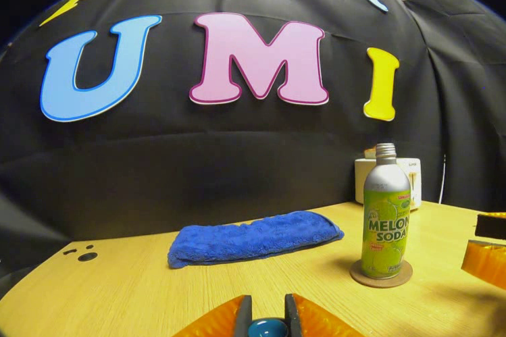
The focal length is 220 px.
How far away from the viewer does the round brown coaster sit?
about 0.239 m

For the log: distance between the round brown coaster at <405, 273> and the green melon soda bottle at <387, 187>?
about 0.145 m

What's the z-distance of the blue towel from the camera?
about 0.424 m

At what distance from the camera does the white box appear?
about 0.476 m

